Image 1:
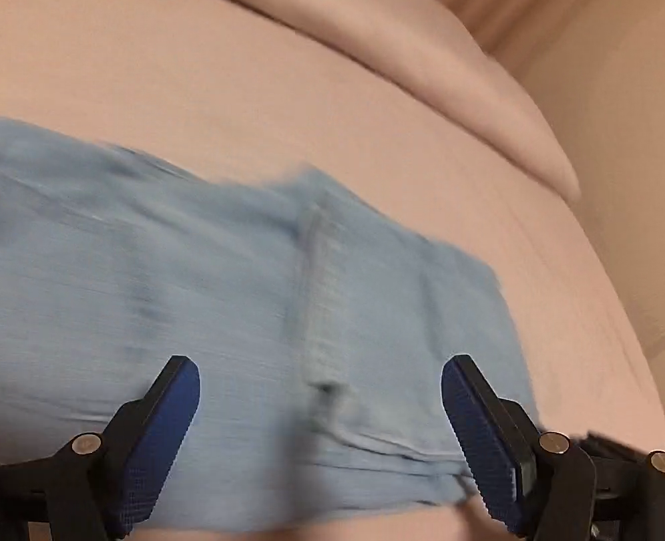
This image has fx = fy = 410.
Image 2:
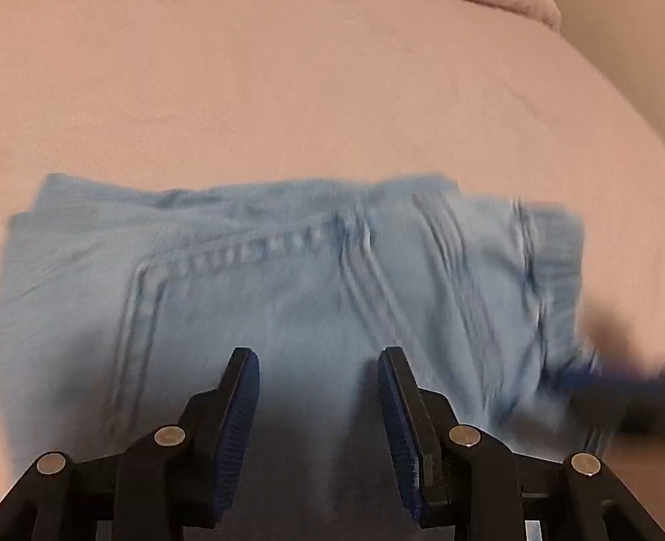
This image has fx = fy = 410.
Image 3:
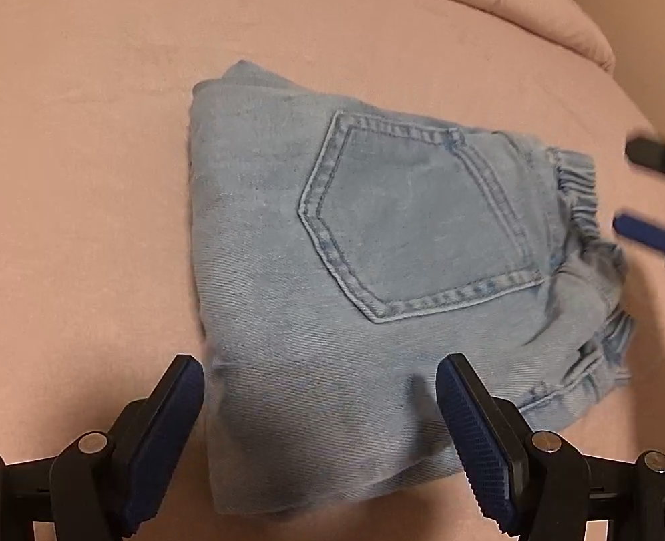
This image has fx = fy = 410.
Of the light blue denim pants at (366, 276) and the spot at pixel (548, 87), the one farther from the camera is the spot at pixel (548, 87).
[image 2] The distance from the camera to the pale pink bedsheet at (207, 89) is 9.0 in.
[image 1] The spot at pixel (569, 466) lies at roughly 2.6 in from the camera.
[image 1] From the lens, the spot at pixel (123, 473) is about 2.5 in away.
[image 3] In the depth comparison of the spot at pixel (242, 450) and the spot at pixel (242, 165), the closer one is the spot at pixel (242, 450).
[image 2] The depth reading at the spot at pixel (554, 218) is 6.3 in.
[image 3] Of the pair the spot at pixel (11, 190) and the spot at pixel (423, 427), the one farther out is the spot at pixel (11, 190).
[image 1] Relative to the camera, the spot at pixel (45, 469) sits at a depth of 2.3 in.
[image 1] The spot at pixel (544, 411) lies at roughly 13.2 in from the camera.
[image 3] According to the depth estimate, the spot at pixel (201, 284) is 5.5 in from the camera.
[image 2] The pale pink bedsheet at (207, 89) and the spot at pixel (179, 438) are 8.6 in apart.
